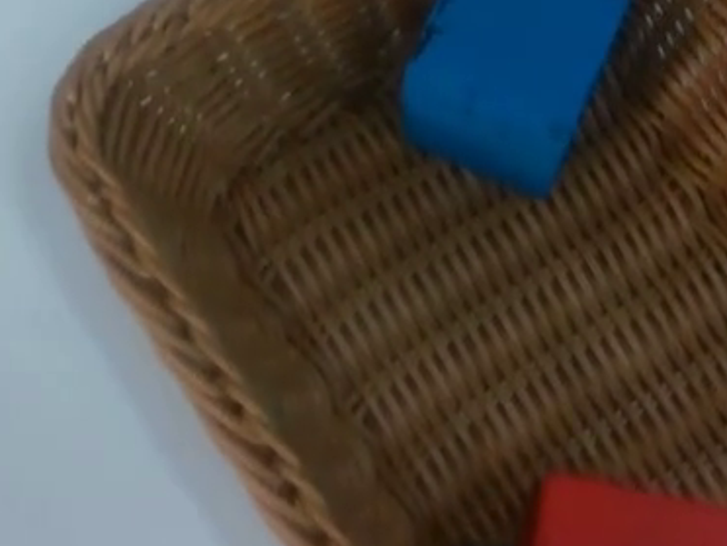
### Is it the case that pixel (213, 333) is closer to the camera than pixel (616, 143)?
Yes.

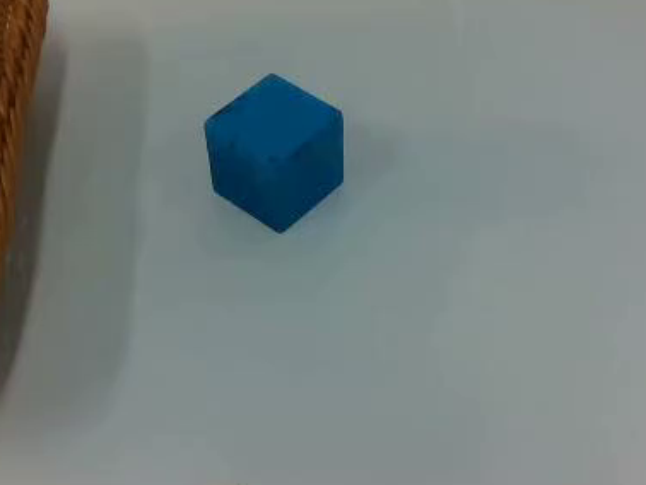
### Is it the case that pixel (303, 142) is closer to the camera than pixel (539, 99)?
Yes.

